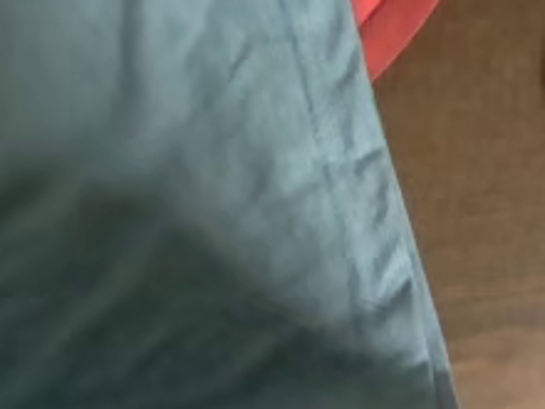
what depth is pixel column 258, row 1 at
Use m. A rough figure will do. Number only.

0.25

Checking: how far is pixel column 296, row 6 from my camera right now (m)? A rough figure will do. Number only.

0.24

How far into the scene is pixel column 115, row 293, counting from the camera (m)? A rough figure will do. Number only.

0.26

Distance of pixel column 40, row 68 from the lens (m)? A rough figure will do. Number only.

0.26

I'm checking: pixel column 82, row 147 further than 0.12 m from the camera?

yes

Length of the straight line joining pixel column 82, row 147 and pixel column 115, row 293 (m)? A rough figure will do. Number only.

0.05

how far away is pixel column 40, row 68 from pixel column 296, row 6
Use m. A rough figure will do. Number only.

0.08

